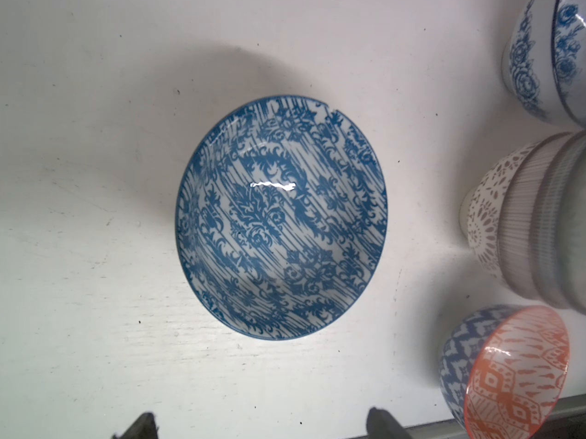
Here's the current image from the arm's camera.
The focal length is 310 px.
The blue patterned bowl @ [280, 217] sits 0.13 m from the gripper's fingertips.
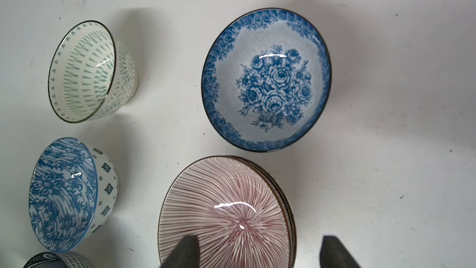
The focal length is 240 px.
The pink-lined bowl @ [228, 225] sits 0.14 m from the gripper's fingertips.
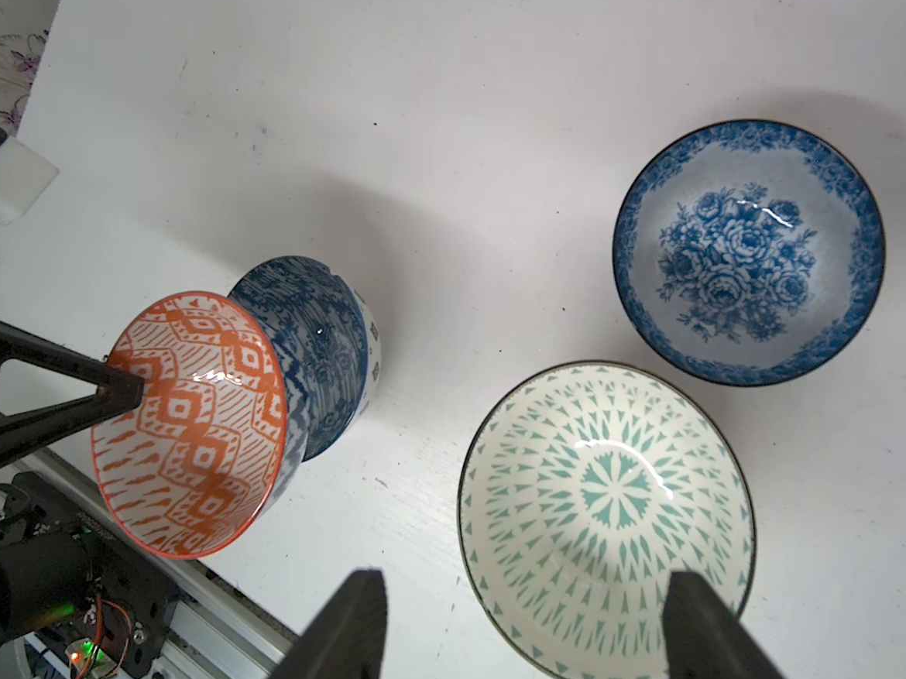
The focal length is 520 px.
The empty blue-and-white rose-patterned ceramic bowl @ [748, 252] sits 0.24 m from the gripper's fingertips.
